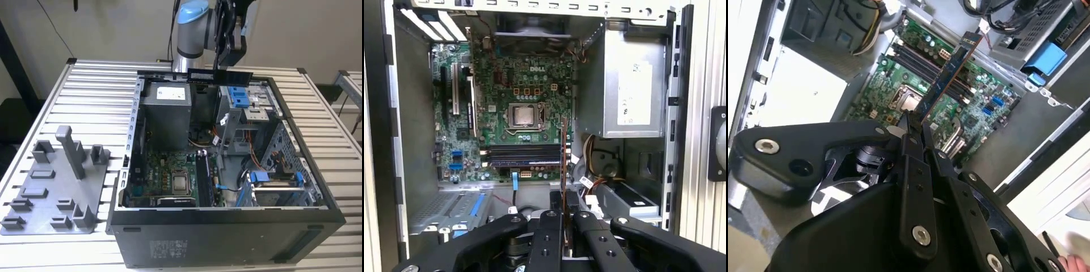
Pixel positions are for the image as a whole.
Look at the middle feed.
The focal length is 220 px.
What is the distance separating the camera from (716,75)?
0.453m

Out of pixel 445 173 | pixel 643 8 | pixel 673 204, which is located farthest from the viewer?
pixel 445 173

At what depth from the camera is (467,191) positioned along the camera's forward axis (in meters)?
0.410

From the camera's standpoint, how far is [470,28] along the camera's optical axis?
0.318 m

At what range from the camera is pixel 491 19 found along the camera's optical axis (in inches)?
10.42

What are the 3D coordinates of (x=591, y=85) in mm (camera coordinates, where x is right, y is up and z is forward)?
(67, 77, 324)

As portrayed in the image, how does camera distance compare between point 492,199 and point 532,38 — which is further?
point 492,199

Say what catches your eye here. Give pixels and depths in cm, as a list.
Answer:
- processor socket [526,115]: 40.2 cm

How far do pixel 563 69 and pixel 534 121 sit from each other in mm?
107

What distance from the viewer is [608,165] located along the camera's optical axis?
44.4cm

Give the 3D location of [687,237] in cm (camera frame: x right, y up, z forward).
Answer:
(30.8, -21.4, 47.8)

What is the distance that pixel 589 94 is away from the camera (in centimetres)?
33.1

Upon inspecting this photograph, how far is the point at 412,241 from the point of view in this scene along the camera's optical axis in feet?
0.878

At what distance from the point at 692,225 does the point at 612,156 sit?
0.241 metres

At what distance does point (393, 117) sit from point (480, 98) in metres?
0.138

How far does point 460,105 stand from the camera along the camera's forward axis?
1.272 ft

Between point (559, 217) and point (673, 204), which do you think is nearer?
point (559, 217)

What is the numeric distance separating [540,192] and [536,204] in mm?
25
